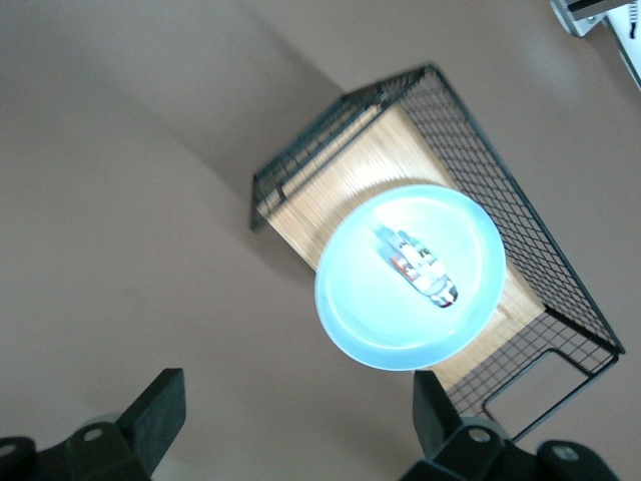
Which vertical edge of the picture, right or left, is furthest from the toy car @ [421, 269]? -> left
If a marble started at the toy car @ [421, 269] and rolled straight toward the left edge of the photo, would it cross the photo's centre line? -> yes
